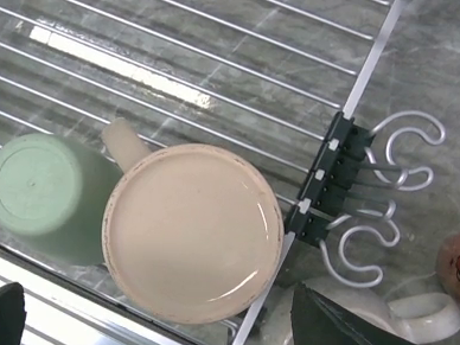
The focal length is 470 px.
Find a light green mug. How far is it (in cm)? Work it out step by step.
Pixel: (38, 189)
Endpoints: (36, 250), (62, 137)
Span in the image = sqrt((62 - 36)**2 + (250 - 137)**2) = 116 px
True span ~ 6.0 cm
Distance from the camera = focal length * true span / span in the image = 470 * 6.0 / 116 = 24.3 cm
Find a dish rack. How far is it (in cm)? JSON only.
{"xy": [174, 40], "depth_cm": 35.9}
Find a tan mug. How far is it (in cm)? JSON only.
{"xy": [192, 230], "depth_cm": 19.0}
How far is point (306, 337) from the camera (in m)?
0.130
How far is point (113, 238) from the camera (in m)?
0.196
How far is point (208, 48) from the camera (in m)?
0.362
